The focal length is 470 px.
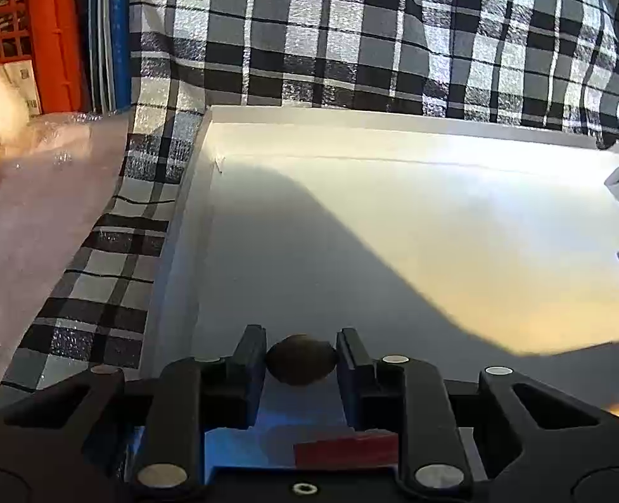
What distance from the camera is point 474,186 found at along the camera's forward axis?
260mm

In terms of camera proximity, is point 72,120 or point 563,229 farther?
point 72,120

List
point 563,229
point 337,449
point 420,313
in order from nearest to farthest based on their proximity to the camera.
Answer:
point 337,449 → point 420,313 → point 563,229

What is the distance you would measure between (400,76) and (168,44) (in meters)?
0.13

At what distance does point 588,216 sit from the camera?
10.09 inches

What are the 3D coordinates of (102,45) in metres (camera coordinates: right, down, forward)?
(-0.145, -0.142, 0.286)

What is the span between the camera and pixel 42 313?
0.569 feet

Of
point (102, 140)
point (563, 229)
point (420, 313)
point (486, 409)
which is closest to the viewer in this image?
point (486, 409)

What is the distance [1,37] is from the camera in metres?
0.25

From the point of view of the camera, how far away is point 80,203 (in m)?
0.23

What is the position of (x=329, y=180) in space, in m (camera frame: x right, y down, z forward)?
(0.010, -0.037, 0.248)

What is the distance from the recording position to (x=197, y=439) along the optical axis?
0.229ft

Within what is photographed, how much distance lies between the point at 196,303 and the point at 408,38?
18.5 cm

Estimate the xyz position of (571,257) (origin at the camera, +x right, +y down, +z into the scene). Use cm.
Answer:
(14.2, 0.5, 22.8)

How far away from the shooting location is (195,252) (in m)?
0.20

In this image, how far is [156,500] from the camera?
5.6 centimetres

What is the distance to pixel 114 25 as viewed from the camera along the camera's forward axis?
0.910ft

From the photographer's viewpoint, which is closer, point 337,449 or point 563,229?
point 337,449

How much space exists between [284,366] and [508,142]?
19.5cm

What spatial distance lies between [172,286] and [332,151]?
0.13 metres

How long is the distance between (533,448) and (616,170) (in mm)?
294

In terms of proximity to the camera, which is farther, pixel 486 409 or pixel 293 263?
pixel 293 263

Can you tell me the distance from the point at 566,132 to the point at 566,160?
37 mm
